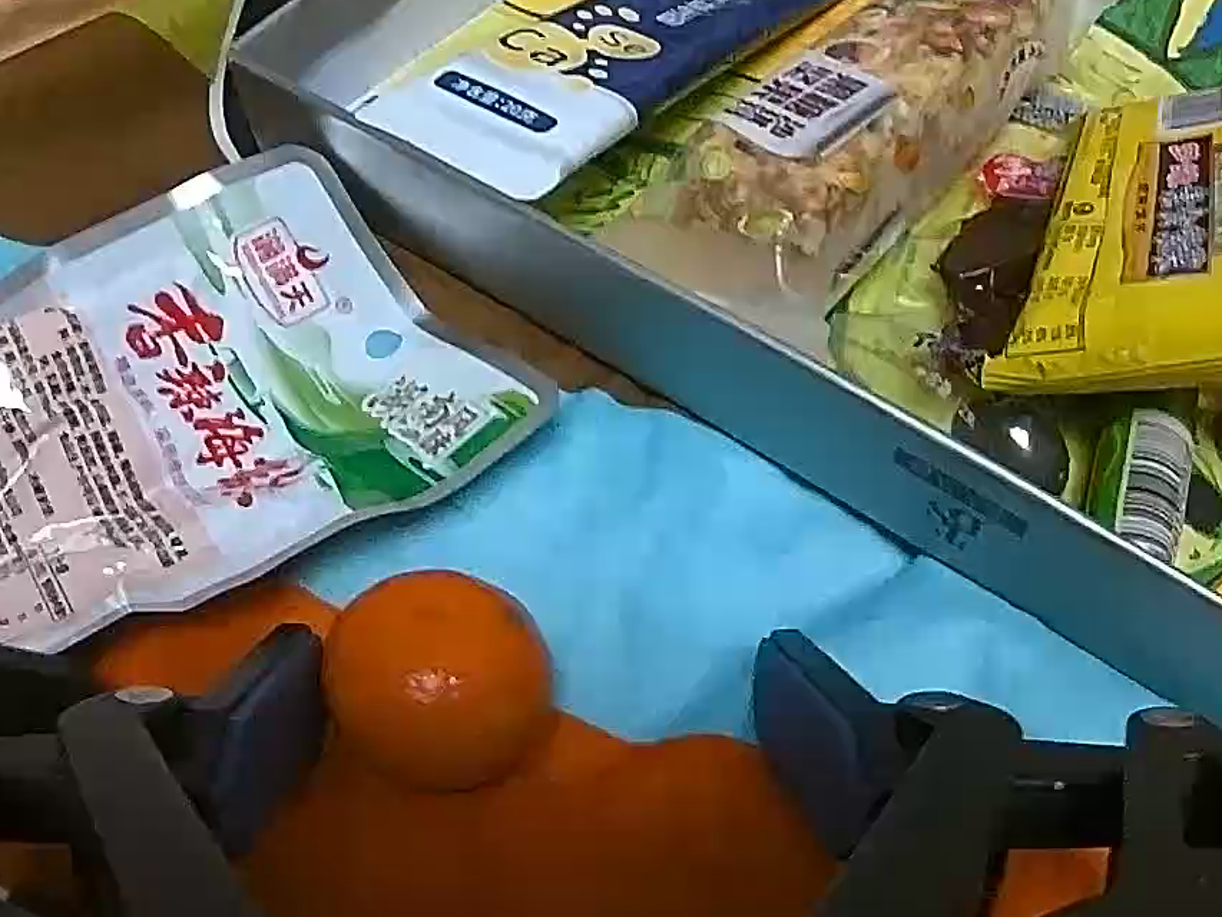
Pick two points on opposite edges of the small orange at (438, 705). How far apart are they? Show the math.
Actual span ≈ 3.2 cm
Edge pixels: (438, 570), (438, 790)
Apparent span = 790 - 570 = 220 px
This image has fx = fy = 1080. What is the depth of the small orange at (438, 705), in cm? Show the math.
Depth = focal length * actual span / apparent span = 1080 * 3.2 / 220 = 15.7 cm
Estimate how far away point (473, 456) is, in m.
0.187
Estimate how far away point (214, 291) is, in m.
0.194
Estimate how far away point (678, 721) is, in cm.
16.0
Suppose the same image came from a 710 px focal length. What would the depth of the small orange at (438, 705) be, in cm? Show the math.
Depth = focal length * actual span / apparent span = 710 * 3.2 / 220 = 10.3 cm
